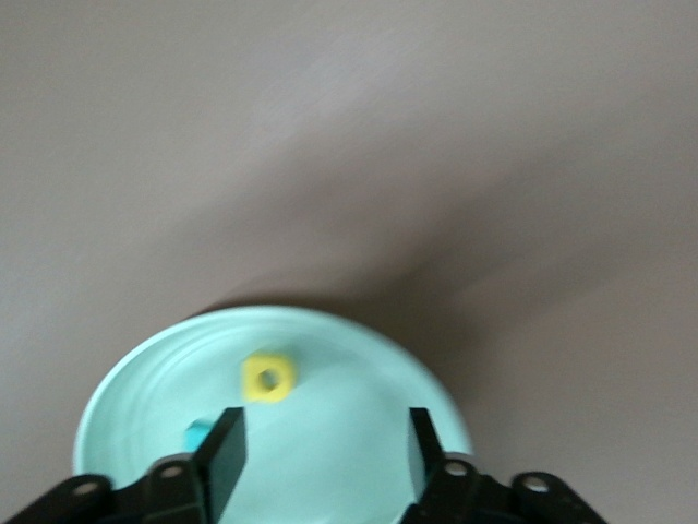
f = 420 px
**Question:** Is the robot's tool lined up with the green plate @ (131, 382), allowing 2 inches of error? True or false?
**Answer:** false

